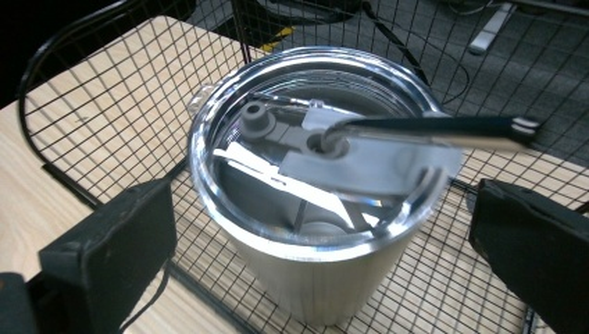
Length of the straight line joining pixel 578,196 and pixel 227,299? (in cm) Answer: 31.5 cm.
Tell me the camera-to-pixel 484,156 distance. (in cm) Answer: 29.7 cm.
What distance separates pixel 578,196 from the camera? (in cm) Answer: 26.6 cm.
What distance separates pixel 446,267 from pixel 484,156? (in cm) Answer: 12.6 cm.
